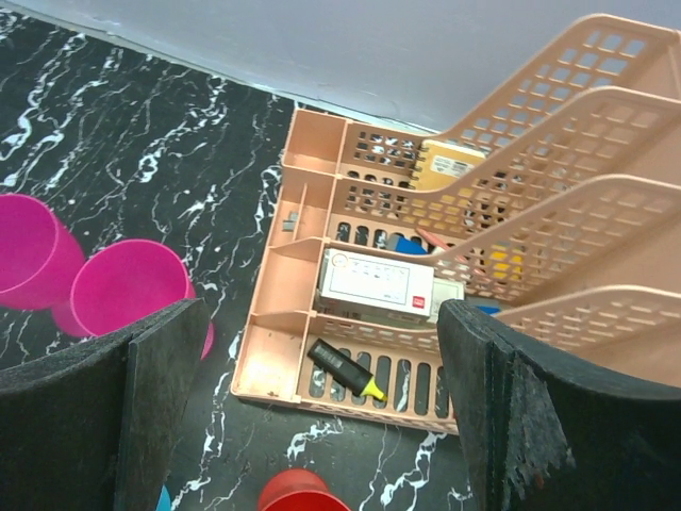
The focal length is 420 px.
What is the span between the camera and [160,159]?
547 mm

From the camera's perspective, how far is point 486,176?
0.425 metres

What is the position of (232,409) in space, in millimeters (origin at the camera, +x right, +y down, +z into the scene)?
(-116, 159, 444)

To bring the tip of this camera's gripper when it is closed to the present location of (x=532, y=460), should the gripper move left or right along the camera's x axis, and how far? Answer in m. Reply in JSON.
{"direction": "right", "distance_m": 0.047}

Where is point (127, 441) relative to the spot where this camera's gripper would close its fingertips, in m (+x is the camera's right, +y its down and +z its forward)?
(-0.041, 0.025, -0.054)

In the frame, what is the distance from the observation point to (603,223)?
0.329 m

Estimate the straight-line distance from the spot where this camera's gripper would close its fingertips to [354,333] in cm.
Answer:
30.8

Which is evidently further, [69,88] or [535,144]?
[69,88]

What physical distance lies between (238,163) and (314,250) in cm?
19.0

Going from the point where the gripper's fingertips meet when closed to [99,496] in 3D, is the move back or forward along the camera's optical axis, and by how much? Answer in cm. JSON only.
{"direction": "back", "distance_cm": 6.5}

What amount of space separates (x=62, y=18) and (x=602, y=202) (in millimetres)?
750

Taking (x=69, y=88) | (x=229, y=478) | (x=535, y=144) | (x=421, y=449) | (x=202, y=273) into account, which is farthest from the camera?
(x=69, y=88)

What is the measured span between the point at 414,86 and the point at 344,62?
4.07 inches

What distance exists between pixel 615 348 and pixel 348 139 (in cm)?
36.2

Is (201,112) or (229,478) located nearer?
(229,478)

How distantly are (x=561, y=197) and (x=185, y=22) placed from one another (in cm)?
54.7

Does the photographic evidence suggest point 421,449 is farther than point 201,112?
No

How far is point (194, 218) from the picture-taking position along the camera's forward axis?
1.710ft

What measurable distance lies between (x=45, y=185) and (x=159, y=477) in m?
0.530

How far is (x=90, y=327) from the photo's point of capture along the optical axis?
12.29 inches

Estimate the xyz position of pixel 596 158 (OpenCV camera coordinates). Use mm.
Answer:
(233, -92, 378)

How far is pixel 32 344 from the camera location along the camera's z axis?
0.442 metres

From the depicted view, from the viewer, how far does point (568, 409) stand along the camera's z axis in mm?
71

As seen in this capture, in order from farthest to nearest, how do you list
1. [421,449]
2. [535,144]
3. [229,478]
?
[421,449]
[229,478]
[535,144]

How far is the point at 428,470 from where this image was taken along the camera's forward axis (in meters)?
0.446

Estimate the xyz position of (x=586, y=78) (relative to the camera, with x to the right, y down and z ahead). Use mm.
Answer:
(238, -176, 402)

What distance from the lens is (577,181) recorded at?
410 millimetres
